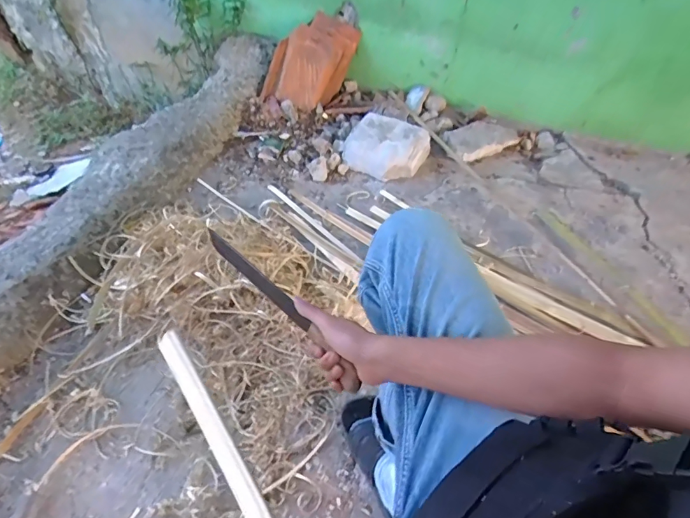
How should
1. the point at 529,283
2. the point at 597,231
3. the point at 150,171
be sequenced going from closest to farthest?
the point at 529,283, the point at 597,231, the point at 150,171

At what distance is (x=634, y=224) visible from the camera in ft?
3.744

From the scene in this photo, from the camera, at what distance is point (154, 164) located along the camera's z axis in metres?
1.297

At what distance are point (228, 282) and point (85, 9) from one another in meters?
1.930

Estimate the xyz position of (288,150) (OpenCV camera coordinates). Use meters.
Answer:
(-0.190, -0.362, 1.453)

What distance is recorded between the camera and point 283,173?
1.398 meters

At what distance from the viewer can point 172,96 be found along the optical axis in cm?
222.1

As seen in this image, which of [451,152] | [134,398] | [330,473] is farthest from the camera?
[451,152]

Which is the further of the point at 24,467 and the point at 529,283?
the point at 529,283

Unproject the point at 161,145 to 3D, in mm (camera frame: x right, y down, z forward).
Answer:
(-574, -356, 1357)

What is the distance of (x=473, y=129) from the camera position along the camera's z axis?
1.433 meters

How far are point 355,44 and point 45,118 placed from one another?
5.810 feet

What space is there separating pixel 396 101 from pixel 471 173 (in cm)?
48.8

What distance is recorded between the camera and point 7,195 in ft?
6.147

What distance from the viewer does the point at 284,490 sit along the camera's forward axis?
76.0 cm

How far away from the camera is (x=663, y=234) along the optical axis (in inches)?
44.27

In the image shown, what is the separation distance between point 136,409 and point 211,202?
616 millimetres

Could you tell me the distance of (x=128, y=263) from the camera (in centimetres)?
100.7

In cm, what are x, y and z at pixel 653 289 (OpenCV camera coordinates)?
(72.5, 7.1, 102.2)

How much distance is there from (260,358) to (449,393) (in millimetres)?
525

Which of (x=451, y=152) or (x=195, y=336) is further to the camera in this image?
(x=451, y=152)

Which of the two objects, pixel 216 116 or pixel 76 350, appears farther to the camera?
pixel 216 116

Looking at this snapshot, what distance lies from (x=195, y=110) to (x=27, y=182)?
43.50 inches
